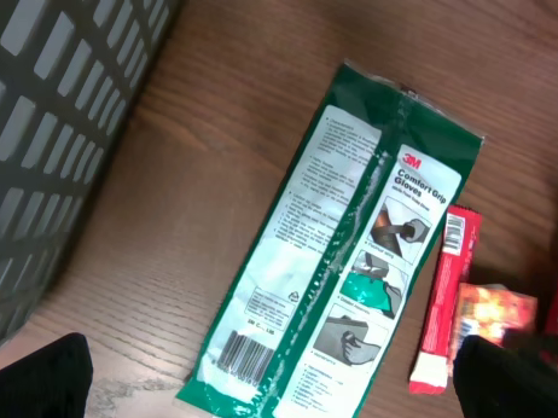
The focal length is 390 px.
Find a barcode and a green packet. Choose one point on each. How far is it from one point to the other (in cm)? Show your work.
Barcode: pixel (246, 355), depth ≈ 30.2 cm
Green packet: pixel (297, 340), depth ≈ 30.5 cm
Difference across the image ≈ 4.1 cm
Depth difference = 30.5 - 30.2 = 0.3 cm
Straight-line distance = sqrt(difference across the image^2 + depth difference^2) = sqrt(4.1^2 + 0.3^2) = 4.1 cm
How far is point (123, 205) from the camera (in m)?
0.314
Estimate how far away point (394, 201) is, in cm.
31.4
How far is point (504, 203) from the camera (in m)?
0.337
